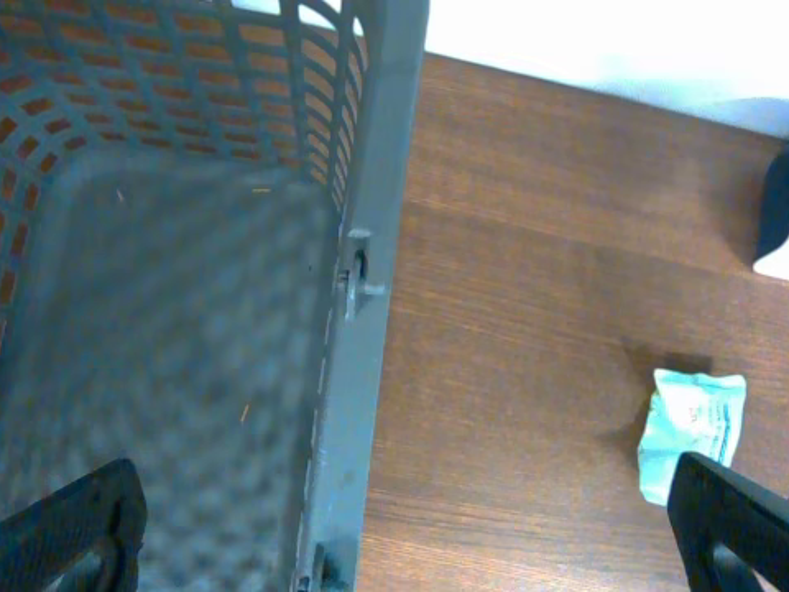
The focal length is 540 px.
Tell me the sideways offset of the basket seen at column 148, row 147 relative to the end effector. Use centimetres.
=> 21.5 cm left, approximately.
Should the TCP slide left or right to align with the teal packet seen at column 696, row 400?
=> From what I can see, right.
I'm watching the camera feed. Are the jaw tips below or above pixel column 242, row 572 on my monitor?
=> In the photo, the jaw tips are above pixel column 242, row 572.
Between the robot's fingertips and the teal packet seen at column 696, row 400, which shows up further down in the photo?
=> The robot's fingertips are further down in the photo.
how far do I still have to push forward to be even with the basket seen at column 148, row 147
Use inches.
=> 14.7 in in the pointing direction.
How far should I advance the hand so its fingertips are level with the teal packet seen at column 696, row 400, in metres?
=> The teal packet seen at column 696, row 400 is 0.285 m ahead.
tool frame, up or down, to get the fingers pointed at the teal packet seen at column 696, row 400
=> Move down.
